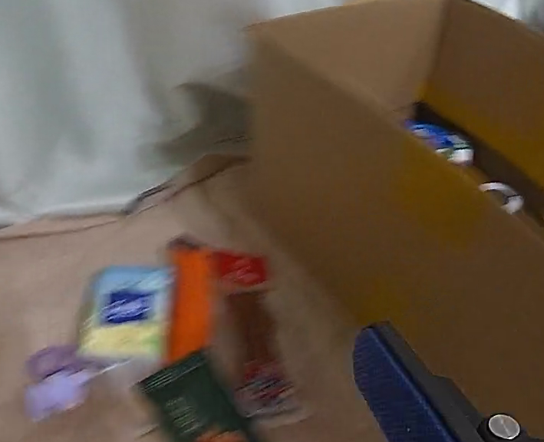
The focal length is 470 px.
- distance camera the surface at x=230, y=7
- Estimated at 0.325 metres.
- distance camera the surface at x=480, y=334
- Estimated at 0.228 metres.
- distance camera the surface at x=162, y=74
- Estimated at 0.387 metres.
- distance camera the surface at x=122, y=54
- Estimated at 0.367 metres.
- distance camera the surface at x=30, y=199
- Estimated at 0.368 metres.
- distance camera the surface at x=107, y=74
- Estimated at 0.366 metres.
